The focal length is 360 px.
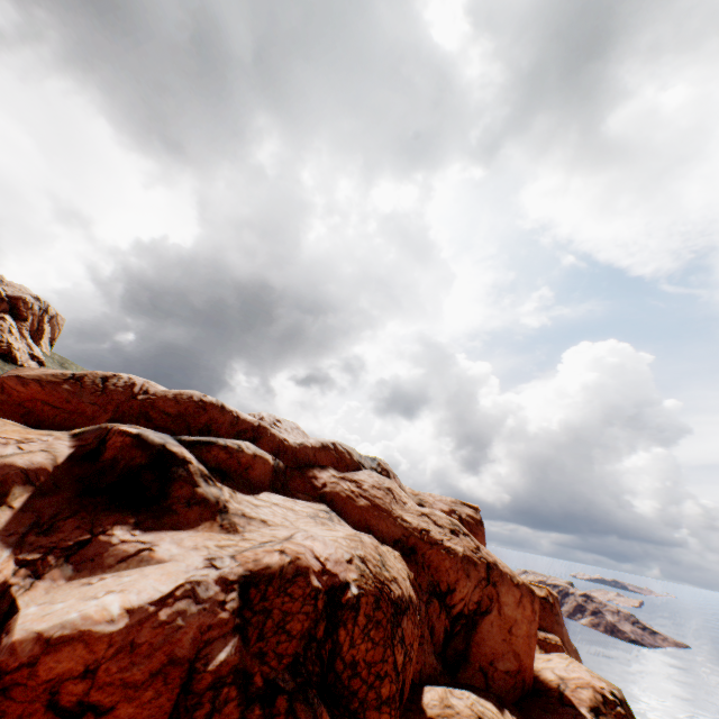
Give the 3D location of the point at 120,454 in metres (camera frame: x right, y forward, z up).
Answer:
(-13.87, 20.89, -5.52)

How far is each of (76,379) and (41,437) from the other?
25.0 feet

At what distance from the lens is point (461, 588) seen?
26.7 meters

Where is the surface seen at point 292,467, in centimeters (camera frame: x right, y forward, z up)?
(-563, 3027, -913)

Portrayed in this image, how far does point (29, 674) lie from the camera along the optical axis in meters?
10.1

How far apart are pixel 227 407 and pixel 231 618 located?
59.6ft

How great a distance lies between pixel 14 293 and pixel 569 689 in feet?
351

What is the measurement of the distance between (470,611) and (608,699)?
13.6 meters

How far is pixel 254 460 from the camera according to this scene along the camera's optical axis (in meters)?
26.3

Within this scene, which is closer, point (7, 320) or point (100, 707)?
point (100, 707)

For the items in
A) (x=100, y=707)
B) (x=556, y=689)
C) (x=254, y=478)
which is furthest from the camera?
(x=556, y=689)

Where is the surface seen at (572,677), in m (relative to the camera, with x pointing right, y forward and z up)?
(17.89, 30.20, -26.76)

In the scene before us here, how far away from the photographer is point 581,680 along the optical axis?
97.7 ft

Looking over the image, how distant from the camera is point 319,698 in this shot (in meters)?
13.1

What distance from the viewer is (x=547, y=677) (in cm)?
3080

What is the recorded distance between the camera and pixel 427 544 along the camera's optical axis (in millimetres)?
27891

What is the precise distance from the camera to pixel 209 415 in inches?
1101

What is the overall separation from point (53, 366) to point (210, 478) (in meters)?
82.3

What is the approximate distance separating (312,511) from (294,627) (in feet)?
36.9

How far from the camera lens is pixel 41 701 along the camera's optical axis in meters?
10.2

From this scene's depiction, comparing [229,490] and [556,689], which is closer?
[229,490]

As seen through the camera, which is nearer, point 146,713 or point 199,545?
point 146,713

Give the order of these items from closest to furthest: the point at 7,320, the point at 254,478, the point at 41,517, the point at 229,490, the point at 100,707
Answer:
the point at 100,707, the point at 41,517, the point at 229,490, the point at 254,478, the point at 7,320
